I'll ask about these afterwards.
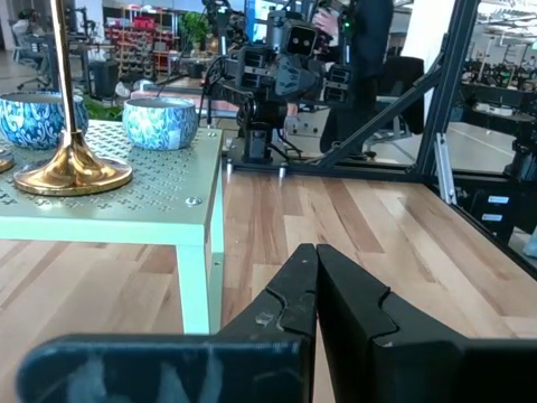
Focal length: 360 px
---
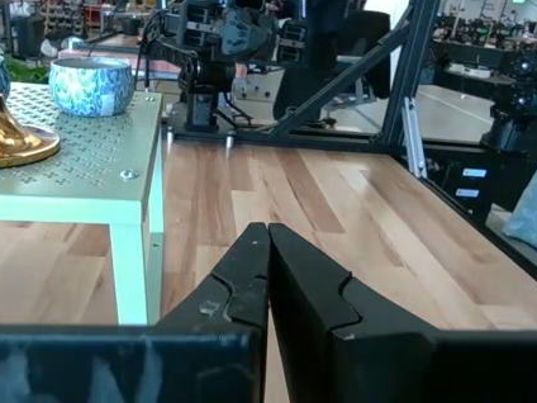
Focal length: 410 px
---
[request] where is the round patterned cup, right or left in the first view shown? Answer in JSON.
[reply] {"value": "left"}
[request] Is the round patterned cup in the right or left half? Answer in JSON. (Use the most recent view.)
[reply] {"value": "left"}
